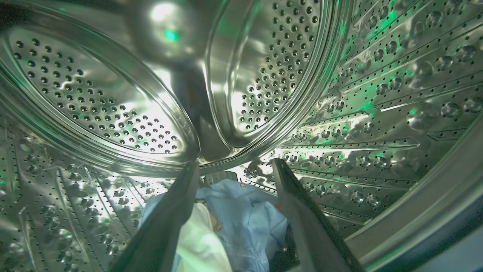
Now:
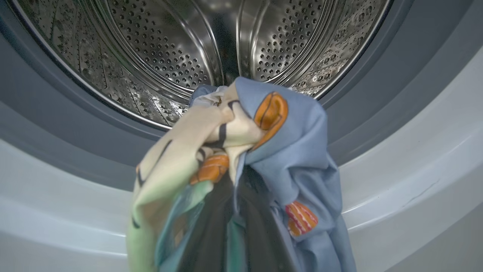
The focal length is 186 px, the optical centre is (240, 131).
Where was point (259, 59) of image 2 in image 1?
[240, 108]
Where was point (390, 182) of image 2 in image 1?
out of view
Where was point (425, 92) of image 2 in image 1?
out of view
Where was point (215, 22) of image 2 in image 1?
[174, 71]
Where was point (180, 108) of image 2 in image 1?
[145, 186]
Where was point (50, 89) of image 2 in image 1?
out of view
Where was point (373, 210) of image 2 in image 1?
out of view
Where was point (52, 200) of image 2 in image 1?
out of view
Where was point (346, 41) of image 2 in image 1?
[356, 86]
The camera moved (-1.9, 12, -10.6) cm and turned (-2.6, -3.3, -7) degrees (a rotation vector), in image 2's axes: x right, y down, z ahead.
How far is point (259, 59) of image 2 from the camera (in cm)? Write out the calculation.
In image 1: (240, 108)
Lens distortion: small
With the camera's turn undone = (240, 108) rotated by (2.6, 3.3, 7) degrees = (254, 100)
Parallax in y = 100 - 59 = 41 px
Pixels from centre = 100 - 131 = -31 px
Depth = (focal length * move down - pixels from centre * move ahead) / parallax = (186 * 12 - (-31) * (-10.6)) / 41 = (2232 - 328.6) / 41 = 1903.4 / 41 = 46.4 cm
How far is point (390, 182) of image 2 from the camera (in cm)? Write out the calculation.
In image 1: out of view, so can't triangulate
Depth ~ 16.4 cm
